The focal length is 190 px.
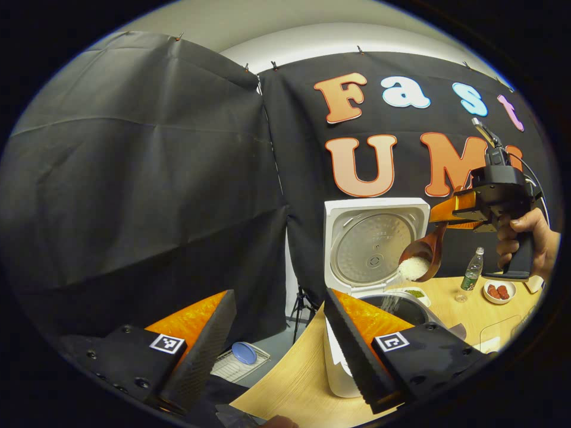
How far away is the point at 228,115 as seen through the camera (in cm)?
70.0

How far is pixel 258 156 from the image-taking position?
86.7cm

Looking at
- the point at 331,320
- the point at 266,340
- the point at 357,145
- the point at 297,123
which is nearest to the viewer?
the point at 331,320

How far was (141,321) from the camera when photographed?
33.3 centimetres

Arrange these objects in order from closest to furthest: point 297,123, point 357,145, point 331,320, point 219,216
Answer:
point 331,320
point 219,216
point 357,145
point 297,123

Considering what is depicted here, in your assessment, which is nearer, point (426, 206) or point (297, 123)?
point (426, 206)

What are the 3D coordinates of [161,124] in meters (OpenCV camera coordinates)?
(-0.356, -0.299, 0.407)

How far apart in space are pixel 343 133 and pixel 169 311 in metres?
1.063

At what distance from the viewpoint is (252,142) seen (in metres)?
0.827

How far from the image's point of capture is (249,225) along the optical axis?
779 millimetres

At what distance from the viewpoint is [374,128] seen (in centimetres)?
71.2

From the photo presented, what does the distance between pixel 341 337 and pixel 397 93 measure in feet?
3.371

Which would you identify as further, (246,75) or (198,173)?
(246,75)

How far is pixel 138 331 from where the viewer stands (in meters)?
0.055

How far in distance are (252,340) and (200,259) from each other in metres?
0.897

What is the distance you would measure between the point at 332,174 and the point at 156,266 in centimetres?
84.6

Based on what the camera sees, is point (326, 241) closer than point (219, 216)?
Yes

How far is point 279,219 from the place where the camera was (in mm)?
1004

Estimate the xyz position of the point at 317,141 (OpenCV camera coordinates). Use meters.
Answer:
(0.169, -0.423, 0.899)

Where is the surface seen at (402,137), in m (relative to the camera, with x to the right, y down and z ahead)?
(0.510, -0.373, 0.646)

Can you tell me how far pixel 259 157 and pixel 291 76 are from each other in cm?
66.2

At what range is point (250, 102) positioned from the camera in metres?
0.873

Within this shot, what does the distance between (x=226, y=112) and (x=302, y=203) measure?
2.120ft
